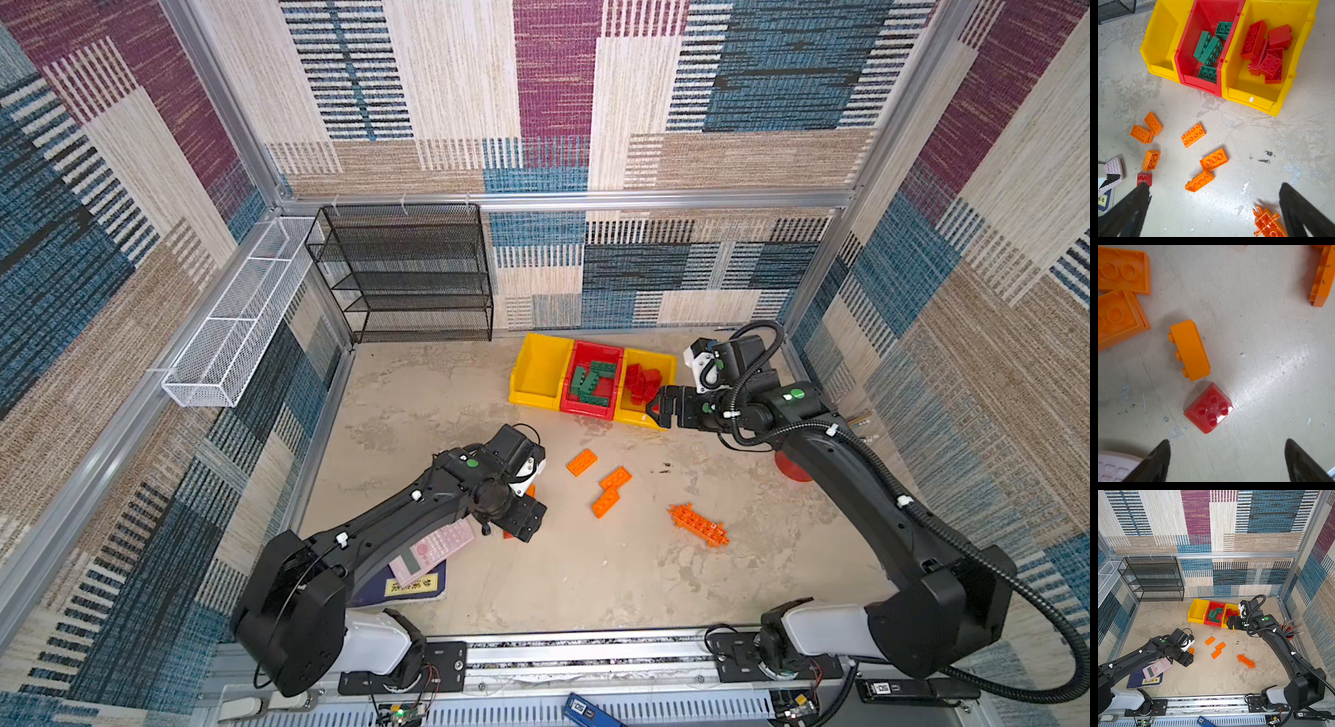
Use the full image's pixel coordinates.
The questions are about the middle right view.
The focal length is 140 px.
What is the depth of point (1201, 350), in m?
0.123
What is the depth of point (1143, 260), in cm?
12.5
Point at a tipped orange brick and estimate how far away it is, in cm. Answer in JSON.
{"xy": [1189, 349], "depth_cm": 12.1}
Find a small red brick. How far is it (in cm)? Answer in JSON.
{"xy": [1208, 407], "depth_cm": 14.5}
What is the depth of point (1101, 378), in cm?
14.6
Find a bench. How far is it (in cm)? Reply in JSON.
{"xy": [1284, 336], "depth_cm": 16.1}
